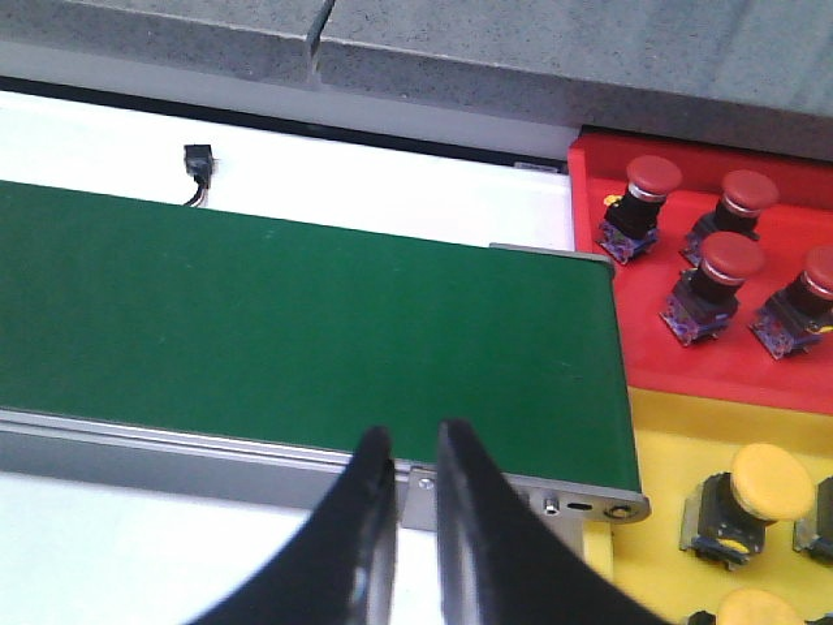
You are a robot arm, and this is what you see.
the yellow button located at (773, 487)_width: 4 cm
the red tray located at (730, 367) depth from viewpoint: 44 cm
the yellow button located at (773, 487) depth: 30 cm
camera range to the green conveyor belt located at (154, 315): 34 cm
